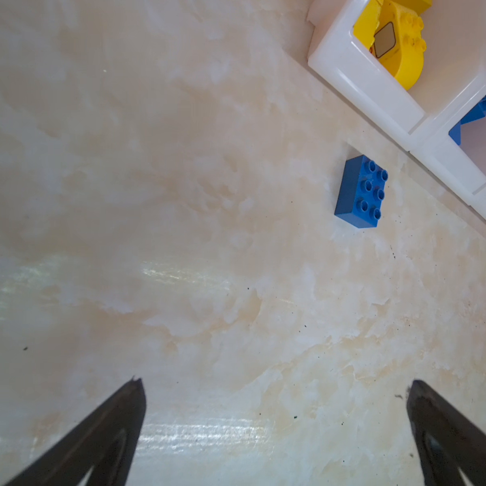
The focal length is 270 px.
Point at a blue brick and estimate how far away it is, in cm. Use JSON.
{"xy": [360, 196], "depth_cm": 21.7}
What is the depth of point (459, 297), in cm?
33.6
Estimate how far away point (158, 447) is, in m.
0.152
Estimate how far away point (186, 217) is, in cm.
16.3
